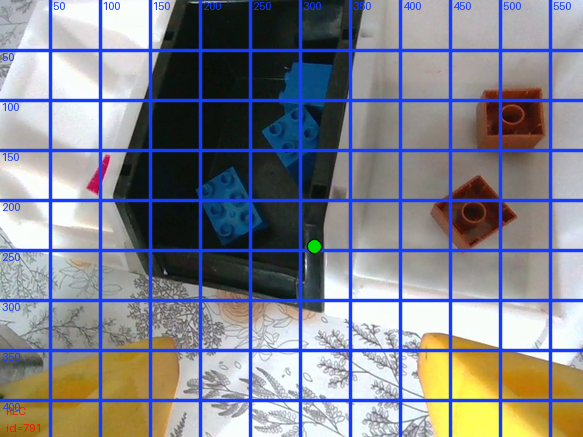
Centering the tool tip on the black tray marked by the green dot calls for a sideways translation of 0.9 cm to the right.
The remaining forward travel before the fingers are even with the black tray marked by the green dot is 8.1 cm.
